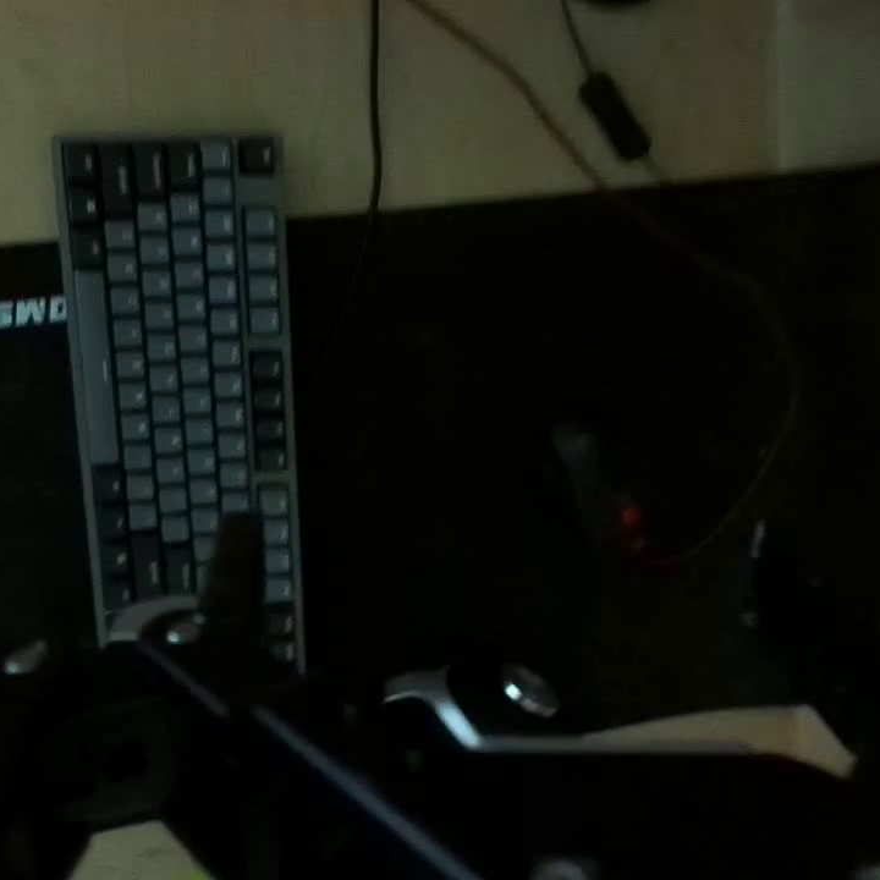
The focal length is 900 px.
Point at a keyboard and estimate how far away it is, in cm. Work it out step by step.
Location: (170, 199)
Edge pixels: (167, 138), (188, 594)
Apparent size = √((188 − 167)² + (594 − 138)²) = 456 px
Physical size ≈ 27.2 cm
Depth = focal length × physical size / apparent size = 900 × 27.2 / 456 = 53.7 cm
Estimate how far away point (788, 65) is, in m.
0.597
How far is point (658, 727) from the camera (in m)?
0.697
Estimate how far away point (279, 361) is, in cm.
53.8
